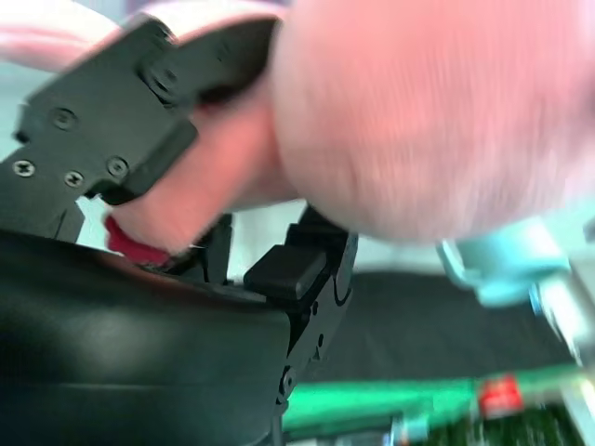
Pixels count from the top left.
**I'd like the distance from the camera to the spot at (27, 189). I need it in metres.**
0.061

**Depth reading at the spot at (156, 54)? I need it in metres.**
0.073

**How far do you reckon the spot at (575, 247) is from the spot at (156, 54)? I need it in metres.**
0.579

